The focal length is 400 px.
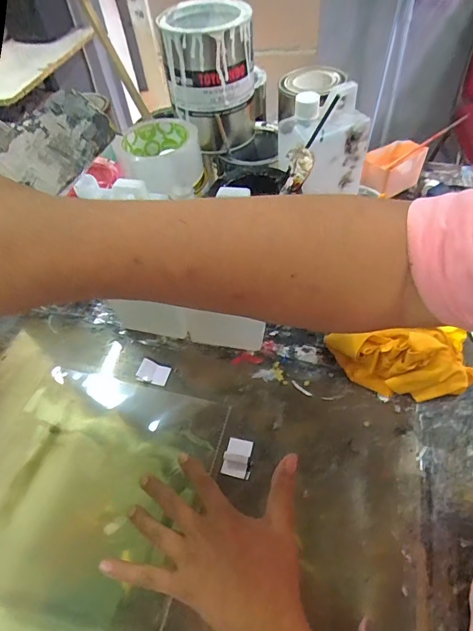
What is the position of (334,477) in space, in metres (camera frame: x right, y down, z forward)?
(0.102, 0.169, 0.419)

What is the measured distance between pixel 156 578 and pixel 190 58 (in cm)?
51.3

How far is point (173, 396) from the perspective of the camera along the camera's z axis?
48.9 centimetres

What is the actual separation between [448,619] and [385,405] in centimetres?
19.7

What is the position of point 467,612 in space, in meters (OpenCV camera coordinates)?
(0.198, 0.255, 0.345)

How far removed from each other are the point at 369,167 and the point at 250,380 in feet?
1.363

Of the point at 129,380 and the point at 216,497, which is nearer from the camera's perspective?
the point at 216,497

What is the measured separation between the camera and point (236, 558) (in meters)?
0.345

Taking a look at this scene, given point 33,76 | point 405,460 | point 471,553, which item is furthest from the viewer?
point 33,76

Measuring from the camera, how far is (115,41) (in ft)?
5.946

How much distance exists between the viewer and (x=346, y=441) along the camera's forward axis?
442 mm

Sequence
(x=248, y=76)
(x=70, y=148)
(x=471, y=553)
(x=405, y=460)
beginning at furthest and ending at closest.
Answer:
(x=248, y=76), (x=405, y=460), (x=471, y=553), (x=70, y=148)

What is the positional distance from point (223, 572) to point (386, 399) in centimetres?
25.5

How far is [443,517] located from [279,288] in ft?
1.064

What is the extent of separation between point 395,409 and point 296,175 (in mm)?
284

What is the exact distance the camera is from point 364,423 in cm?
45.4

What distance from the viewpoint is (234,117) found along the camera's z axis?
52.3 centimetres

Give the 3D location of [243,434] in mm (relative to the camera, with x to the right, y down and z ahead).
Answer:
(8, 134, 453)

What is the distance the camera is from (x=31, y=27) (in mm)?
1664

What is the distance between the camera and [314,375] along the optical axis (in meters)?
0.490

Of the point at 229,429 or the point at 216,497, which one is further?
the point at 229,429

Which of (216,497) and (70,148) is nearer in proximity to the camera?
(70,148)

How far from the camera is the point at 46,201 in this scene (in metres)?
0.162
